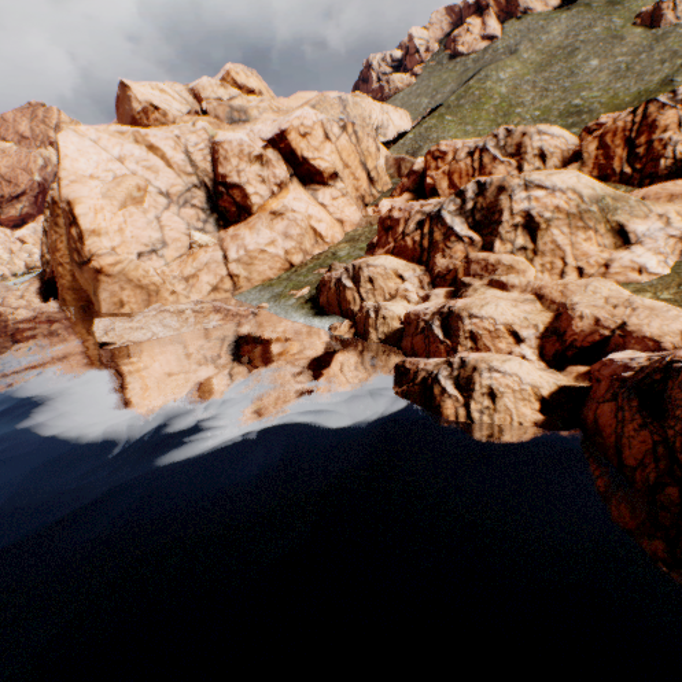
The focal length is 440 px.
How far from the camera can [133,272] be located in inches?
1807

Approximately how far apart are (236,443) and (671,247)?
26552 mm

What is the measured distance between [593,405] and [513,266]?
43.9ft

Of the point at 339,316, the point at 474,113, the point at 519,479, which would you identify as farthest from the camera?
the point at 474,113

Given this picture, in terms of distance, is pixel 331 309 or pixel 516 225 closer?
pixel 516 225

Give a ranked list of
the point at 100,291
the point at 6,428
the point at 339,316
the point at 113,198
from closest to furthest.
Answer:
1. the point at 6,428
2. the point at 339,316
3. the point at 100,291
4. the point at 113,198

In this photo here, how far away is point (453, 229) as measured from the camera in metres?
30.7

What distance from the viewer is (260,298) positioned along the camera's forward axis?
44.9 meters

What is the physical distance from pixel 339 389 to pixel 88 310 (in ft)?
128

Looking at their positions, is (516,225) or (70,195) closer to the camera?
(516,225)

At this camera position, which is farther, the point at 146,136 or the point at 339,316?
the point at 146,136

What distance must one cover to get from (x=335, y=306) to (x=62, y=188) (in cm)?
3527

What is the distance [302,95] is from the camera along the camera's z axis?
81.2m

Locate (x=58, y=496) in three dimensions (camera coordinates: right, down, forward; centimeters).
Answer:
(-983, 540, 1454)

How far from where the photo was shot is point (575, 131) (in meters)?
65.6

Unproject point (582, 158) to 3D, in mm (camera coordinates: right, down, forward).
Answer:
(24965, -18717, 48165)

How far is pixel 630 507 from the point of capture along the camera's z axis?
40.2 ft

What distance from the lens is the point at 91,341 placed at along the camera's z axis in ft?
116

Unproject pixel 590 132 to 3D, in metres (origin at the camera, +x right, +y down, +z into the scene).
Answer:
(27.50, -22.81, 51.57)

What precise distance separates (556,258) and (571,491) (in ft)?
60.9

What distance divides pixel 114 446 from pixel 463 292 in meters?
20.5

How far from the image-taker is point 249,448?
16810 millimetres

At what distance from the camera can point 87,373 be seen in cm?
2701
